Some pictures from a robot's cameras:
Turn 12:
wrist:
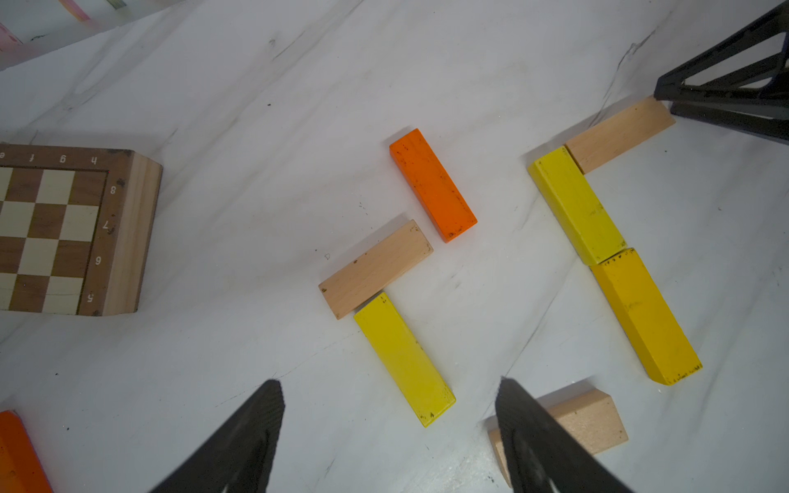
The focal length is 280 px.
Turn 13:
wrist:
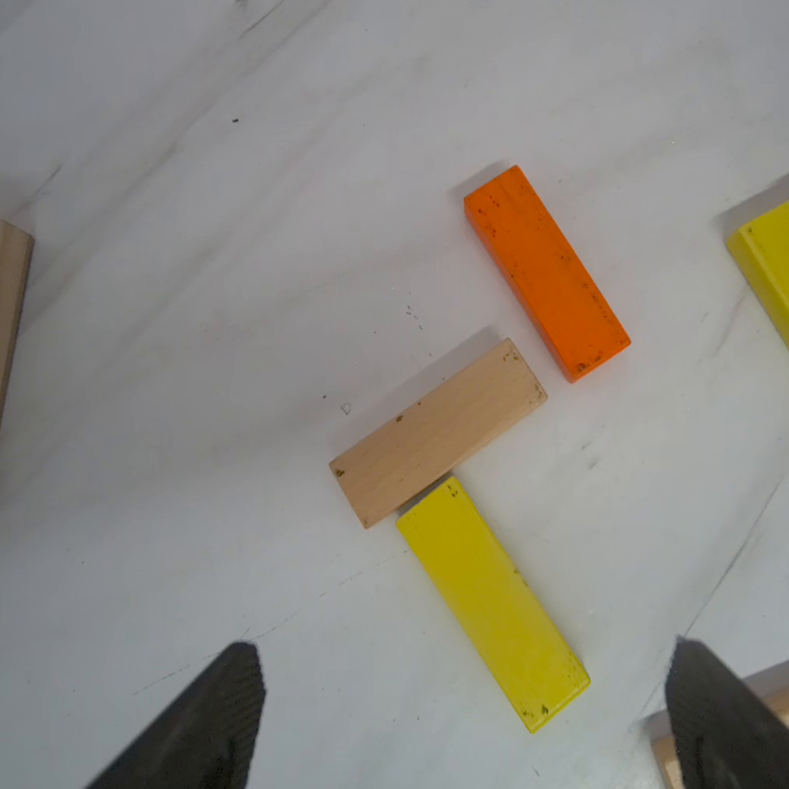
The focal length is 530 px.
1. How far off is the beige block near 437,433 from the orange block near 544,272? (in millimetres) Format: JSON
{"value_mm": 77}
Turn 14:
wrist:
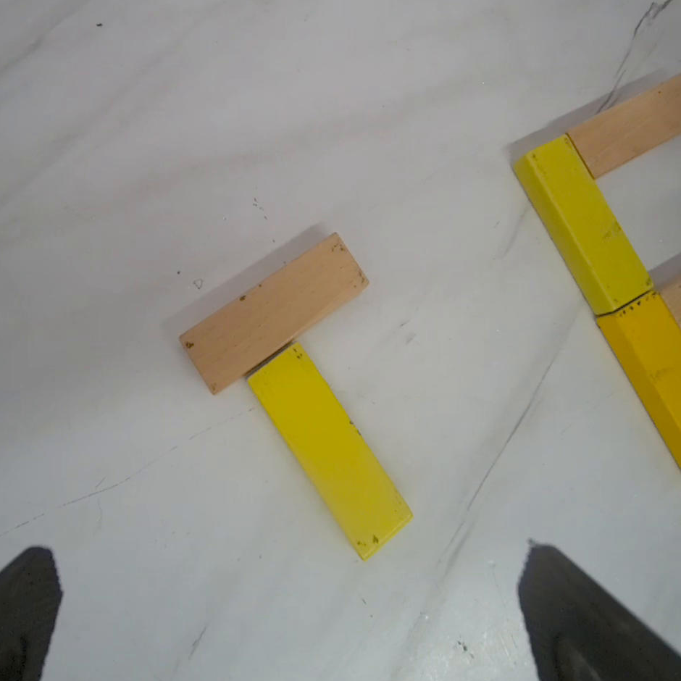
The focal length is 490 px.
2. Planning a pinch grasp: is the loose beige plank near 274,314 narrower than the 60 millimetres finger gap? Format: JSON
{"value": true}
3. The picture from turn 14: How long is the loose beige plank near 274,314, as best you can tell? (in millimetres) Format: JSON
{"value_mm": 88}
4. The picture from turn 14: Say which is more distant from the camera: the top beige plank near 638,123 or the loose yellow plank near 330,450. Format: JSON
{"value": "top beige plank"}
